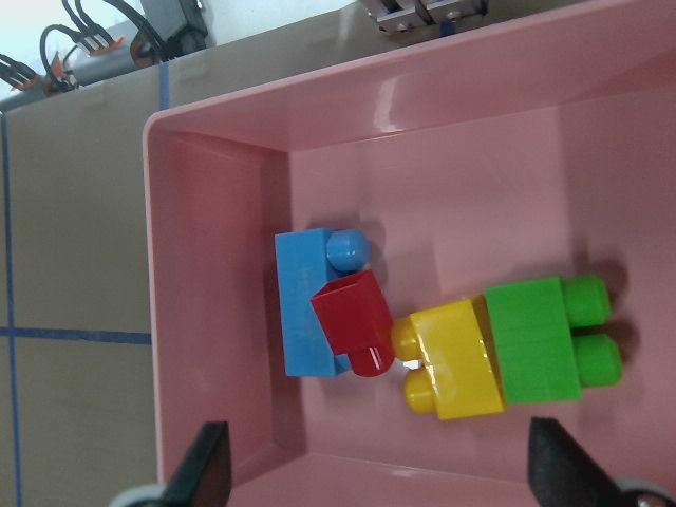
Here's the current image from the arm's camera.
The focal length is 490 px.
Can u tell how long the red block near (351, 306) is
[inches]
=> about 2.5 in
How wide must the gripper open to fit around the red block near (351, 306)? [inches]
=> about 1.6 in
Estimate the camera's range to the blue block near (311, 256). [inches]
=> about 12.4 in
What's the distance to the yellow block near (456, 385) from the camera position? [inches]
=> about 10.7 in
